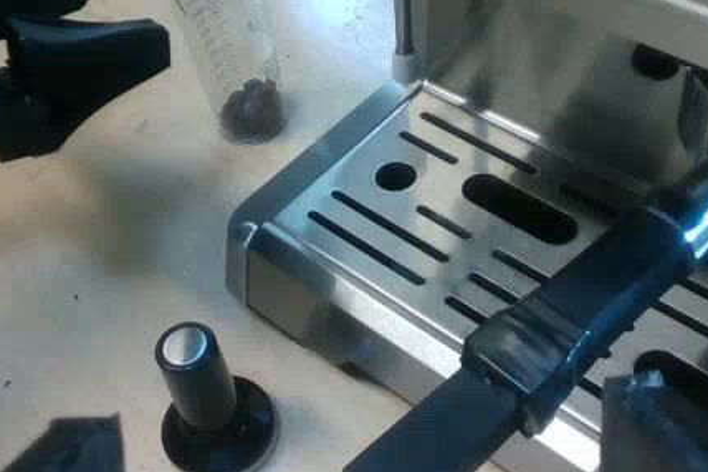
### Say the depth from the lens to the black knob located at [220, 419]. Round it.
42 centimetres

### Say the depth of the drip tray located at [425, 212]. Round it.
44 centimetres

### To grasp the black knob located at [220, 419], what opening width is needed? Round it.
4 centimetres

